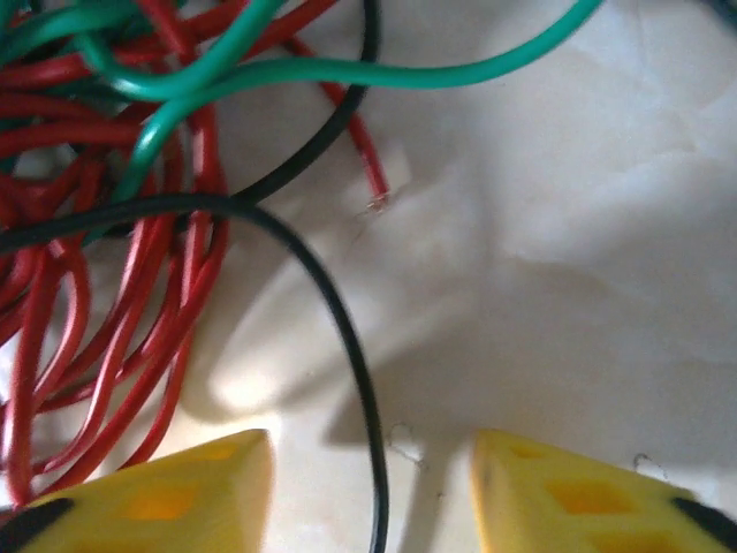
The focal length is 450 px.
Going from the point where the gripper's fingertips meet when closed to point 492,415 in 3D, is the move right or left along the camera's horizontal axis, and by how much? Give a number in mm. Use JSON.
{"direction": "right", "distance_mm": 25}

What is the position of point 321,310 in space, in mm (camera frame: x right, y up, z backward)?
(-10, -6, -94)

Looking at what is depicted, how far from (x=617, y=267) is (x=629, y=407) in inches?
1.15

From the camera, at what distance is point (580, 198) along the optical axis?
0.283 ft

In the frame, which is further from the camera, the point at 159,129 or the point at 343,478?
the point at 343,478

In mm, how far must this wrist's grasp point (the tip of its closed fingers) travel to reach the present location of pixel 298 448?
17

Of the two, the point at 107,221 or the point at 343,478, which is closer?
the point at 107,221

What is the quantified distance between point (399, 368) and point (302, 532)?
4.5 cm

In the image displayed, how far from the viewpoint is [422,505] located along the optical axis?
0.325 ft

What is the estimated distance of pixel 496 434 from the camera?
3.41 inches

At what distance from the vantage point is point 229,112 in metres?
0.089

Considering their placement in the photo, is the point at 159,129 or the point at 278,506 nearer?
the point at 159,129

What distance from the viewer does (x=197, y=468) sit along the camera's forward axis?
7.3cm

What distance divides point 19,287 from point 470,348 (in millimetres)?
90

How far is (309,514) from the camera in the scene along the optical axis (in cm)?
10.1

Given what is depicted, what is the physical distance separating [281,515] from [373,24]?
104mm

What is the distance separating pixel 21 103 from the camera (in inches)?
3.07

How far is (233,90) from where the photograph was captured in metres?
0.076

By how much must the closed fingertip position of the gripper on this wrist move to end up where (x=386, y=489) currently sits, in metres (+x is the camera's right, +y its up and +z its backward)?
(0.003, -0.010, -0.004)

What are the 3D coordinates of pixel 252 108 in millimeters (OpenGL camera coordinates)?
(-23, 34, -88)

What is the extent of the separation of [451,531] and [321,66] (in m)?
0.098

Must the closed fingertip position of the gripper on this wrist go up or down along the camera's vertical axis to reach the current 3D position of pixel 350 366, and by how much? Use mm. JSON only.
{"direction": "up", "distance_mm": 17}

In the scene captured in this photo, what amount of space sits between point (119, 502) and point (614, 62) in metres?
0.110

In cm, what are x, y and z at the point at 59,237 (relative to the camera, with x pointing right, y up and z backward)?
(-5.3, 0.7, -7.7)

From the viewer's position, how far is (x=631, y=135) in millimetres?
84
